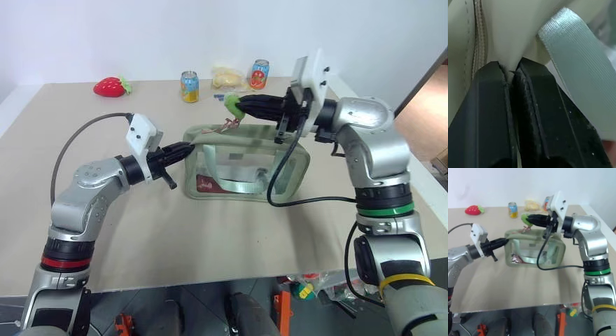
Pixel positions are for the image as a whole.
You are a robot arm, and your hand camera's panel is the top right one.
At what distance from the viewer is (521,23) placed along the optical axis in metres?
0.098

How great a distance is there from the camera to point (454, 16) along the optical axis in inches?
4.17

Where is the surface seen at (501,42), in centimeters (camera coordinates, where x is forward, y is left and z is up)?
(10.0, 1.0, 1.4)

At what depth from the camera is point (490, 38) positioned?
0.106 meters

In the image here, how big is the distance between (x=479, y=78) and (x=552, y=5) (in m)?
0.046

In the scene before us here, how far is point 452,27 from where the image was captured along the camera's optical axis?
0.347 ft

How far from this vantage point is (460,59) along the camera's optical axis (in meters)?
0.112

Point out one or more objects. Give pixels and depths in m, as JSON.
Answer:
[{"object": "zipper", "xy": [479, 24], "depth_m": 0.108}]

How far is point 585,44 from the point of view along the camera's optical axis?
0.379ft

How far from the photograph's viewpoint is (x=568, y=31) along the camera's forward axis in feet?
0.365

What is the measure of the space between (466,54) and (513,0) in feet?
0.093

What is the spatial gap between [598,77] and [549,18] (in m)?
0.032

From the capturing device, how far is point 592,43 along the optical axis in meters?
0.117

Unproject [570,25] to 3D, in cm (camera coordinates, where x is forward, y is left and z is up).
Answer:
(11.1, -1.5, 2.3)
